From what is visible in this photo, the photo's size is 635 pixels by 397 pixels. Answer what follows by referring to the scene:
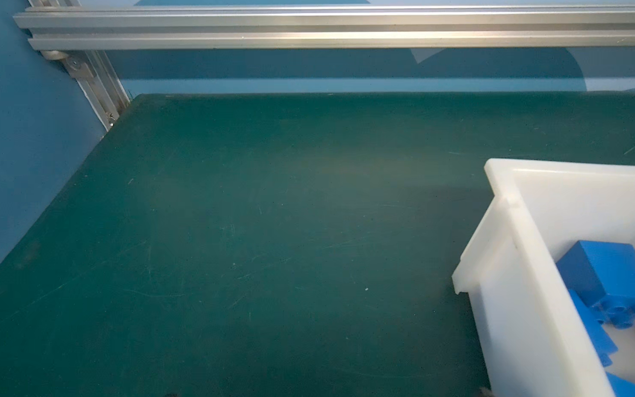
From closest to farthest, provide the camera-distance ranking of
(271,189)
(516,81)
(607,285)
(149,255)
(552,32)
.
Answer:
(607,285)
(149,255)
(271,189)
(552,32)
(516,81)

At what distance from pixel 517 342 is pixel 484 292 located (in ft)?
0.125

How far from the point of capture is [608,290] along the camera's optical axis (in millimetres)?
154

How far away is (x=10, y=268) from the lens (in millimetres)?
220

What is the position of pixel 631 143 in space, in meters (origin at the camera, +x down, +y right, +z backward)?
(-0.053, 0.335, -0.304)

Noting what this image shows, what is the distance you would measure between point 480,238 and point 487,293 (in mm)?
30

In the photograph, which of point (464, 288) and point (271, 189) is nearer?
point (464, 288)

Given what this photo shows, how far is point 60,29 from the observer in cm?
32.0

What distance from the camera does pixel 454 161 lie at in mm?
287

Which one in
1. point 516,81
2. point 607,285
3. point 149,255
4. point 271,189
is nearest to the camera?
point 607,285

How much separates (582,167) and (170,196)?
30.1 cm

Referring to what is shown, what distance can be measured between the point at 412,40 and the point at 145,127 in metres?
0.308

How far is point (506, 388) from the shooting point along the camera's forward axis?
134mm

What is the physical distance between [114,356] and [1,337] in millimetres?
81

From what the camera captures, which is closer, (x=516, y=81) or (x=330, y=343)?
(x=330, y=343)

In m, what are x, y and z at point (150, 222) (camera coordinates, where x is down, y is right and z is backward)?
(0.020, -0.141, -0.246)

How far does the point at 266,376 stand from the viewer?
0.161m

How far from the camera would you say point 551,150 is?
0.977 feet

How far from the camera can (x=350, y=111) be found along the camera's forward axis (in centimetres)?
35.7

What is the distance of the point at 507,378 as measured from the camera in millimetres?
135

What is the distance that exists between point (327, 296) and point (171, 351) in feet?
0.337

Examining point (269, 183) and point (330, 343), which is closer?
point (330, 343)

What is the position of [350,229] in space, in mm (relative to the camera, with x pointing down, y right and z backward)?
(25, 27, -234)
